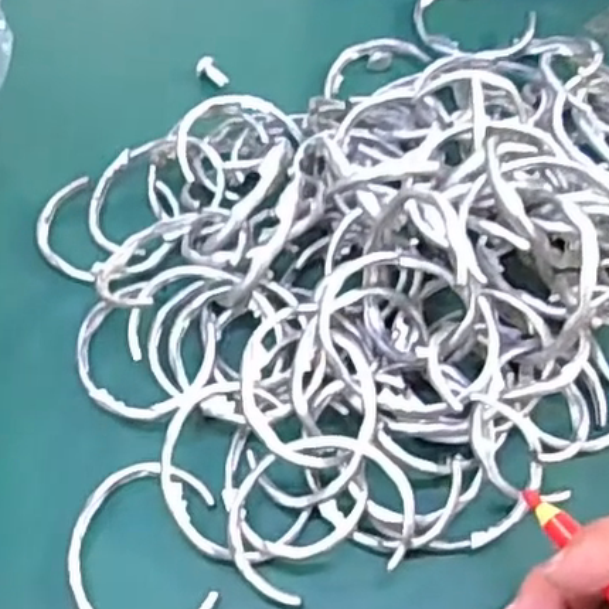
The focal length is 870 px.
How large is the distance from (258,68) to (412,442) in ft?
0.738

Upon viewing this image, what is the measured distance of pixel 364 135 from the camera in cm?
40.4

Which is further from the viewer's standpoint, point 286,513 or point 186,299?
point 186,299

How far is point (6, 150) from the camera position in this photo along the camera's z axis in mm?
435

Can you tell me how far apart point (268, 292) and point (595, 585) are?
171mm

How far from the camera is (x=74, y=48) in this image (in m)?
0.481

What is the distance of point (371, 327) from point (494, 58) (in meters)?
0.169

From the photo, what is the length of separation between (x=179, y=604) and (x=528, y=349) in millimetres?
162

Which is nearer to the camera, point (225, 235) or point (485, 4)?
point (225, 235)

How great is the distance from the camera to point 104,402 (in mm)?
351

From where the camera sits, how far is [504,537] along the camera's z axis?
0.326 m

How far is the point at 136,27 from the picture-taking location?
493mm

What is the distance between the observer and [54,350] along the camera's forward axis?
373 mm

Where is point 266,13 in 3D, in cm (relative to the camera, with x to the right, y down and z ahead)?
(-2.2, -16.7, 49.9)

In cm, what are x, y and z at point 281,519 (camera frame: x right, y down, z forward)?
(-0.9, 8.2, 33.2)

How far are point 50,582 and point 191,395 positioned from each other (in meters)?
0.086

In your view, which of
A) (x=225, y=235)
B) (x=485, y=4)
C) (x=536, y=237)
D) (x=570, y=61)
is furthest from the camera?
(x=485, y=4)

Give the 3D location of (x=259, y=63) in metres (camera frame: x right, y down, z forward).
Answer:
(-0.024, -0.129, 0.467)

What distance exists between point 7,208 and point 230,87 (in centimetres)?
12.9

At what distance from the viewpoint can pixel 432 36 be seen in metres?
0.461

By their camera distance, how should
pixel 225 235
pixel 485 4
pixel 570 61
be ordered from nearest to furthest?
1. pixel 225 235
2. pixel 570 61
3. pixel 485 4

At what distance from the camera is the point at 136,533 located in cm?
32.7
